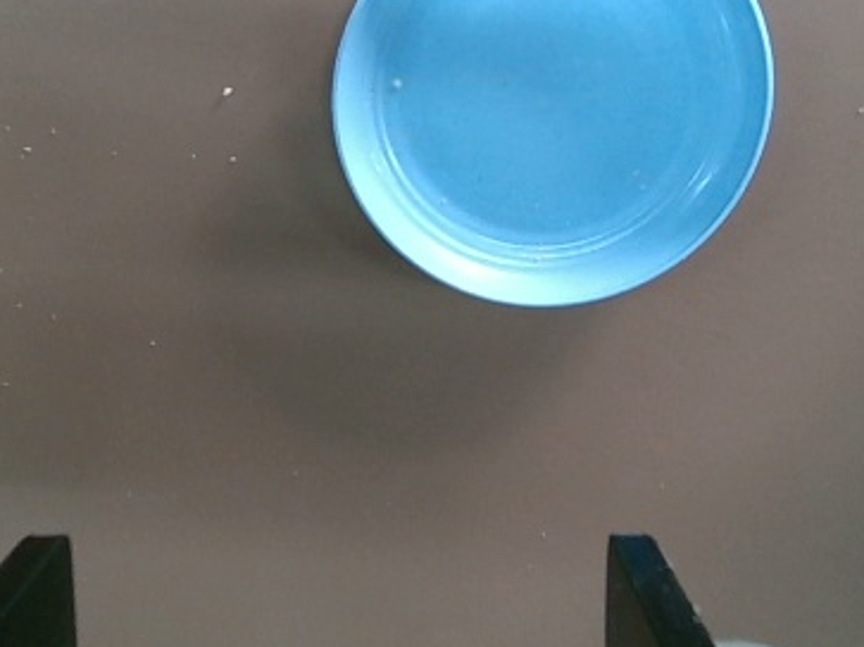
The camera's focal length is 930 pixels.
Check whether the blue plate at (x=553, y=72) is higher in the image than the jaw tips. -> Yes.
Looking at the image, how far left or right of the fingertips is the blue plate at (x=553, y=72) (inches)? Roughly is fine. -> It comes to 3 inches right.
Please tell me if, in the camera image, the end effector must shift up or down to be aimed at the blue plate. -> Shift up.
